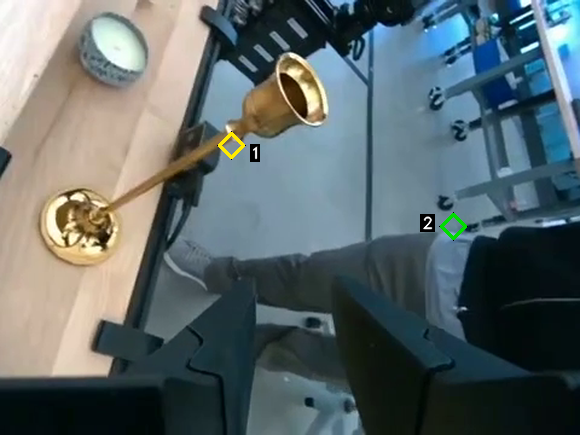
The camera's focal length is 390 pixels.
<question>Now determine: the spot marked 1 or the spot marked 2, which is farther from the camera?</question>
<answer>spot marked 2</answer>
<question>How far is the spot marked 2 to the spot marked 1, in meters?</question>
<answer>2.48</answer>
